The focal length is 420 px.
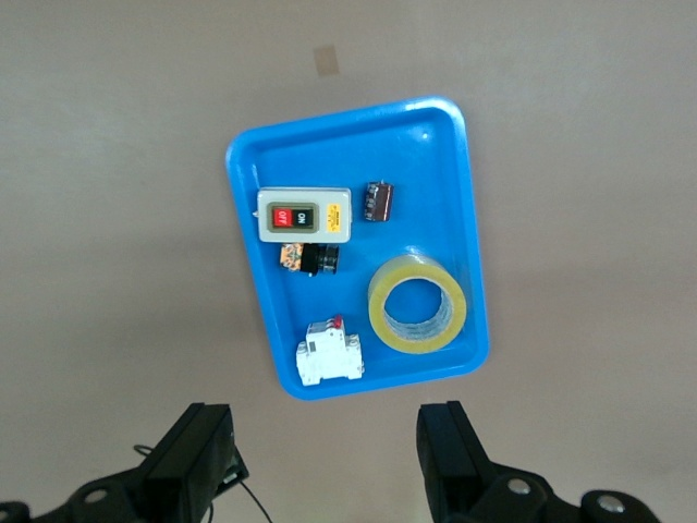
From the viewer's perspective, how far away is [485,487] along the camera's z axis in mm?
129

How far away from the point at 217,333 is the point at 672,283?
58.1 cm

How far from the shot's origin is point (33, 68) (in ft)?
1.502

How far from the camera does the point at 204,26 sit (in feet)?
1.474

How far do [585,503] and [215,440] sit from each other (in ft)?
0.422

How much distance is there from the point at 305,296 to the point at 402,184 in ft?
0.595

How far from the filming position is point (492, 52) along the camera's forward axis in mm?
459

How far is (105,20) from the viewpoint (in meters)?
0.446

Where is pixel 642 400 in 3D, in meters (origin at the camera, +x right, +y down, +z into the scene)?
(0.396, 0.183, 0.571)

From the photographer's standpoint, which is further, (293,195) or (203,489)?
(293,195)

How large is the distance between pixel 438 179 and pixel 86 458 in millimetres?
606

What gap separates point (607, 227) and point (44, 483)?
831 mm

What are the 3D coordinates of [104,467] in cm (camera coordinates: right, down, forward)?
(-34.9, 28.4, 58.9)

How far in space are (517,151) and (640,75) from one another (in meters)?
0.154

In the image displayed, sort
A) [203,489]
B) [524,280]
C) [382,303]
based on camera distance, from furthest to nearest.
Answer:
[524,280]
[382,303]
[203,489]

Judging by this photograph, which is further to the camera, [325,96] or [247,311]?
[247,311]

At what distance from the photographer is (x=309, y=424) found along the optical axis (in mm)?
575

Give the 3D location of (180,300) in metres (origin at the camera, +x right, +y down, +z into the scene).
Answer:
(-0.215, 0.042, 0.527)

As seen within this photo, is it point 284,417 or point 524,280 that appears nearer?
point 524,280

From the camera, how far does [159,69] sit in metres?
0.460

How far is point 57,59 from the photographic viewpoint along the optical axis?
456mm

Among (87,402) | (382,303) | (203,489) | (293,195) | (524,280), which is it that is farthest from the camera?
(87,402)

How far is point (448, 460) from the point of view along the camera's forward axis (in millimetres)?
142
